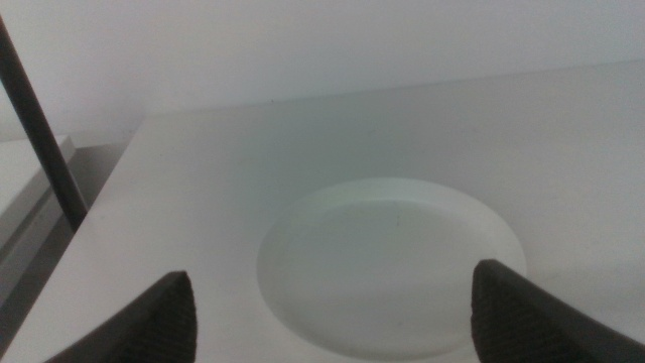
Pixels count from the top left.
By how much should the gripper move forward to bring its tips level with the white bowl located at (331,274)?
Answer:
The white bowl located at (331,274) is 19.0 centimeters ahead.
